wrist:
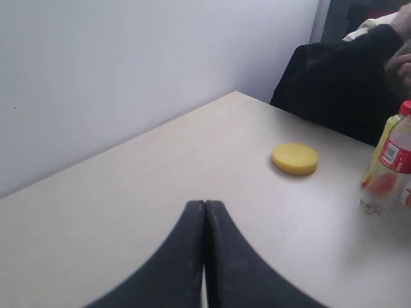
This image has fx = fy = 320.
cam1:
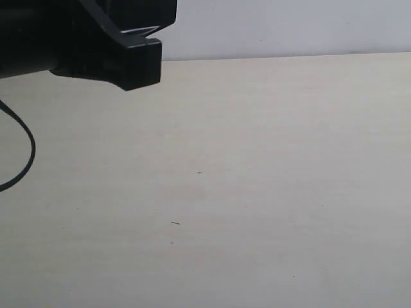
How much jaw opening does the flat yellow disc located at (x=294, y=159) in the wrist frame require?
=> Roughly 10.2 centimeters.
